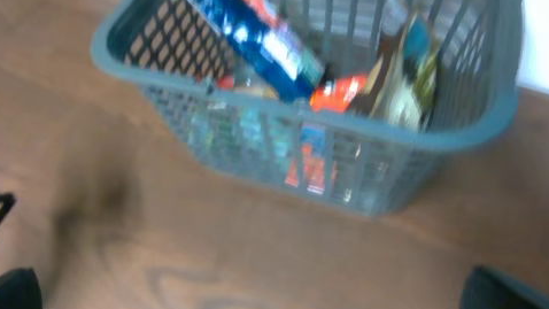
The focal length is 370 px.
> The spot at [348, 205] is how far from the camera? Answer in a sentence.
Its depth is about 554 mm.
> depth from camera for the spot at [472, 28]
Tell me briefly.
Close to 475 mm.
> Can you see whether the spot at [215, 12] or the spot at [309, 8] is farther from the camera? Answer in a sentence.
The spot at [309, 8], it's more distant.
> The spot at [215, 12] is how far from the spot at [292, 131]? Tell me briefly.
roughly 224 mm
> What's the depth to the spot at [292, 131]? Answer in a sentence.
I'd estimate 397 mm.
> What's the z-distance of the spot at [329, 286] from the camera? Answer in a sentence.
I'd say 518 mm.
